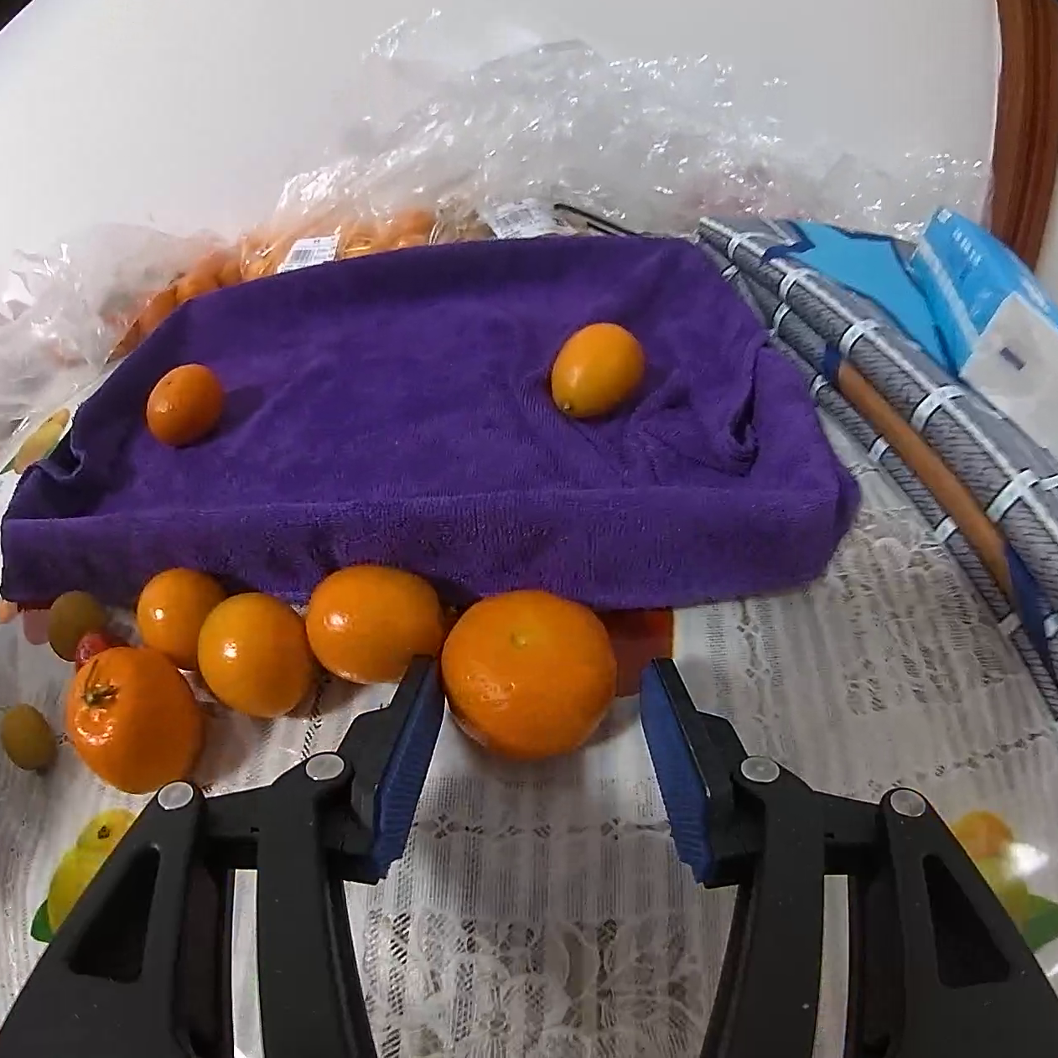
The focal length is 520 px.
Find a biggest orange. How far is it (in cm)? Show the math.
Location: (527, 672)
Endpoints: (447, 692), (614, 656)
Apparent size = √((614 - 447)² + (692 - 656)²) = 171 px
Real size ≈ 3.7 cm
Distance from the camera = focal length · real size / apparent size = 520 · 3.7 / 171 = 11.3 cm
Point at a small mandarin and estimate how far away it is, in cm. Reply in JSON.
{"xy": [184, 405], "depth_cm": 18.8}
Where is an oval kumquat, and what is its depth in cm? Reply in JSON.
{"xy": [598, 369], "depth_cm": 17.7}
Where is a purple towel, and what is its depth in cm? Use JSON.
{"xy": [407, 446], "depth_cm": 18.9}
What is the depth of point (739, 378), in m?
0.170
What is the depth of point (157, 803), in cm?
5.7
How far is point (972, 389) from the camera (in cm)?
17.1
